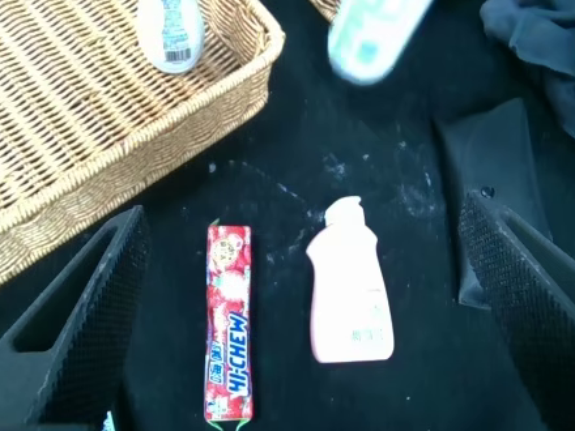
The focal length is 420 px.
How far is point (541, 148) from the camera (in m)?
0.379
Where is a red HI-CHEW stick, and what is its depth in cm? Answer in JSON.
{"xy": [228, 392], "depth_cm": 26.1}
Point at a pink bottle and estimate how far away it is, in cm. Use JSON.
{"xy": [352, 335], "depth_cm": 27.1}
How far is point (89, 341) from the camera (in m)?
0.082
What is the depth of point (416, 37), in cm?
39.8
